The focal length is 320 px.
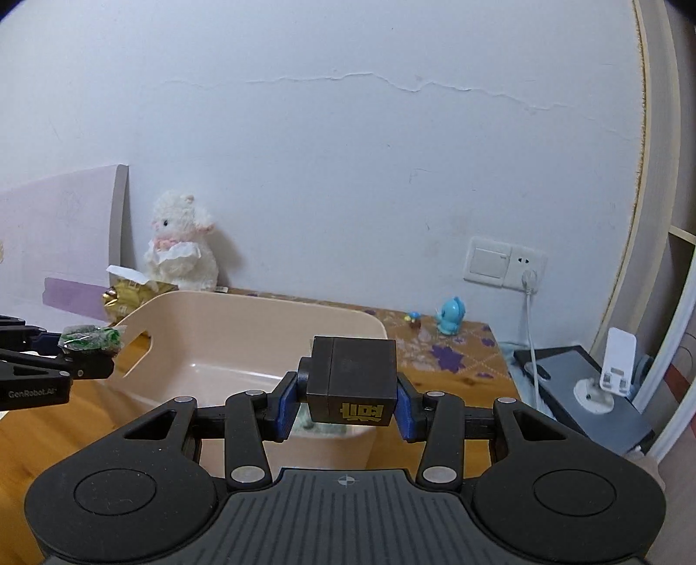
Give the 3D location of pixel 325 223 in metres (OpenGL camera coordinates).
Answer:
(-0.036, 0.155, -0.600)

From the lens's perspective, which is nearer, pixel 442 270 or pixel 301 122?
pixel 301 122

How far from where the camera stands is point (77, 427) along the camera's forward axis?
281 mm

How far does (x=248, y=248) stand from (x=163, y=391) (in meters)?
0.359

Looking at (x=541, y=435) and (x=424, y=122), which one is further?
(x=424, y=122)

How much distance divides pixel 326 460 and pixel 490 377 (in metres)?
0.347

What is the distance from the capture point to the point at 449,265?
60.0cm

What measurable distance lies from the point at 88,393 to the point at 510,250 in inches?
29.51

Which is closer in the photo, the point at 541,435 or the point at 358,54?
the point at 541,435

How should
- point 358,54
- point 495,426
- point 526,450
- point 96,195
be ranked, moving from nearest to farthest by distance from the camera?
point 526,450 < point 495,426 < point 358,54 < point 96,195

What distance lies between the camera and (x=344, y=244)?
2.009 ft

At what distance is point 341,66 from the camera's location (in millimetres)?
466

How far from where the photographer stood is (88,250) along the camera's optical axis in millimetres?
598

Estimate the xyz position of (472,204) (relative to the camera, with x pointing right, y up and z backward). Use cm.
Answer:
(23.4, 18.6, -54.4)

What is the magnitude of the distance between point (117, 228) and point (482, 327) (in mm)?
833

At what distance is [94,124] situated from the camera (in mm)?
542

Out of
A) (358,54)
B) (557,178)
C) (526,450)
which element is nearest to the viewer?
(526,450)

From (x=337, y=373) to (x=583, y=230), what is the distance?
65.6cm

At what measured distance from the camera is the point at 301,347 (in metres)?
0.402

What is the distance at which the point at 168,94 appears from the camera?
0.510 m

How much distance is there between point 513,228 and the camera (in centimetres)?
54.9

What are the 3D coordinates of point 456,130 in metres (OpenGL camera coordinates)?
(0.197, 0.310, -0.491)

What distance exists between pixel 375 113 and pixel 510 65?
11.03 inches
